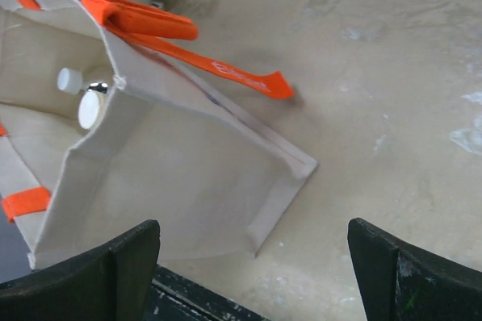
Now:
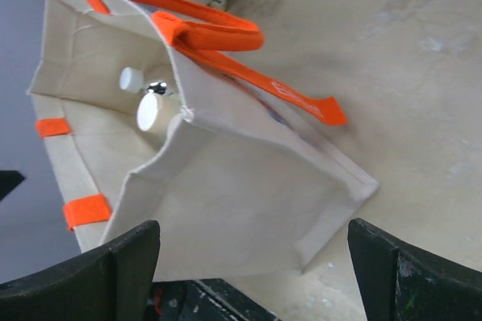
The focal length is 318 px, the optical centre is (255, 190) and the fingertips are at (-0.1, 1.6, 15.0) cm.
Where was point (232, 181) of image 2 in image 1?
[176, 159]
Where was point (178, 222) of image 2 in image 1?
[125, 203]
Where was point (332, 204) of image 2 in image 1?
[277, 185]
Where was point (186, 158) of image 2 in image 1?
[127, 135]
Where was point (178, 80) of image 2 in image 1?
[110, 54]
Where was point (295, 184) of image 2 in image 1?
[237, 162]
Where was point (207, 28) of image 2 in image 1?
[138, 12]
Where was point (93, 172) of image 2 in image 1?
[33, 168]
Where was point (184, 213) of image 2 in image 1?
[131, 194]
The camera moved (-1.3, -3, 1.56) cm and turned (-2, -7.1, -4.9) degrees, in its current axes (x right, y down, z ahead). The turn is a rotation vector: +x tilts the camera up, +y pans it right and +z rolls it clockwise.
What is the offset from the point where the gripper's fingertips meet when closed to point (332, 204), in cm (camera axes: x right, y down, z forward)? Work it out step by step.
Match in image 1: (277, 185)
Lens distortion: small
Without the rotation = (277, 185) rotated by (2, 7.1, 4.9) degrees = (318, 177)
Parallax in y = 177 - 204 = -27 px
Pixels from centre = 177 - 190 = -13 px
Depth = (focal length * move down - pixels from centre * move ahead) / parallax = (318 * (-3) - (-13) * 1.56) / (-27) = (-954 - (-20.28)) / (-27) = -933.72 / (-27) = 34.6 cm
Right of the camera = (x - centre x) * depth / focal length = (332 - 255) * 34.6 / 318 = 8.4 cm
Down from the camera = (y - centre y) * depth / focal length = (204 - 190) * 34.6 / 318 = 1.5 cm
Offset = (right, down, depth) - fingertips = (8.4, 1.5, 34.6) - (-0.1, 1.6, 15.0) = (8.5, -0.1, 19.6) cm
Would closing now pinch that exact spot? no
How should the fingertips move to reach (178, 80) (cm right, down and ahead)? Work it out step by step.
Match in image 1: (110, 54)
Lens distortion: small
Without the rotation = (110, 54) rotated by (2, 7.1, 4.9) degrees = (165, 37)
Parallax in y = 37 - 80 = -43 px
Pixels from centre = 37 - 190 = -153 px
Depth = (focal length * move down - pixels from centre * move ahead) / parallax = (318 * (-3) - (-153) * 1.56) / (-43) = (-954 - (-238.68)) / (-43) = -715.32 / (-43) = 16.6 cm
Right of the camera = (x - centre x) * depth / focal length = (178 - 255) * 16.6 / 318 = -4.0 cm
Down from the camera = (y - centre y) * depth / focal length = (80 - 190) * 16.6 / 318 = -5.7 cm
Offset = (right, down, depth) - fingertips = (-4.0, -5.7, 16.6) - (-0.1, 1.6, 15.0) = (-3.9, -7.3, 1.6) cm
Would closing now pinch that exact spot? no
